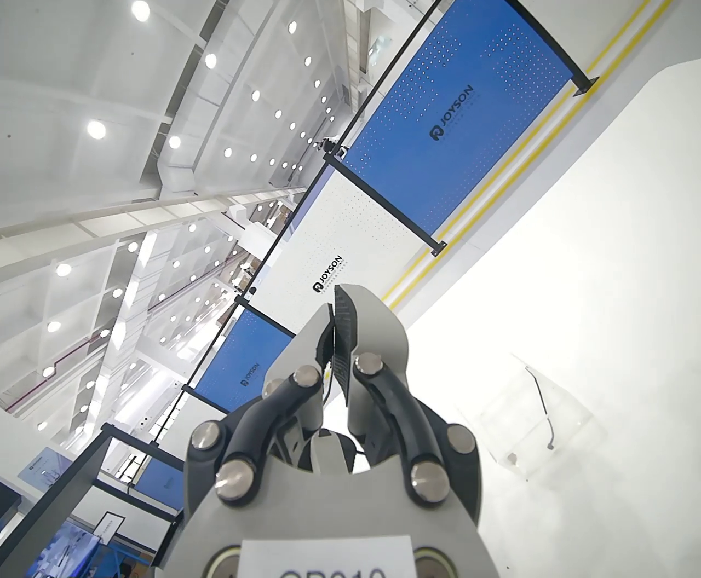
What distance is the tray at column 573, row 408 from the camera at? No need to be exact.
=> I'd say 25 cm.
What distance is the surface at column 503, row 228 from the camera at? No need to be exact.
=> I'd say 153 cm.
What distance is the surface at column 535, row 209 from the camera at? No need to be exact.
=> I'd say 47 cm.
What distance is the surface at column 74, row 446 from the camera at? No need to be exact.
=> I'd say 436 cm.
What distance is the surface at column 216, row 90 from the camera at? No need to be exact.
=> I'd say 443 cm.
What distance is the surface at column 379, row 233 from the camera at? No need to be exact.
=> I'd say 195 cm.
